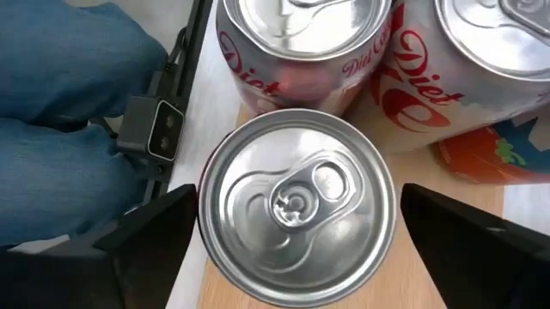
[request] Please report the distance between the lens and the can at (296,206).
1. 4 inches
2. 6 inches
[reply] 1
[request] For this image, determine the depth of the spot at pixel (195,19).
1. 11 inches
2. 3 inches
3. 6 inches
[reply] 1
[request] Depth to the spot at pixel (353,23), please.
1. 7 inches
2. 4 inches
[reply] 2
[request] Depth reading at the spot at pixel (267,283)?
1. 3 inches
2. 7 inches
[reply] 1
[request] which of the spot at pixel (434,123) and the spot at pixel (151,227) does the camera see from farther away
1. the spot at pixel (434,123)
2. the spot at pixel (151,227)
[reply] 1
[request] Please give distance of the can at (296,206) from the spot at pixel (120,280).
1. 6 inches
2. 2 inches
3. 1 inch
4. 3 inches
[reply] 2
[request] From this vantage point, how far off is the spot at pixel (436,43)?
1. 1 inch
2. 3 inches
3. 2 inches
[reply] 2
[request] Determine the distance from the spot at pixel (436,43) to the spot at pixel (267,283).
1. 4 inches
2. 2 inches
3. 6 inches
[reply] 1
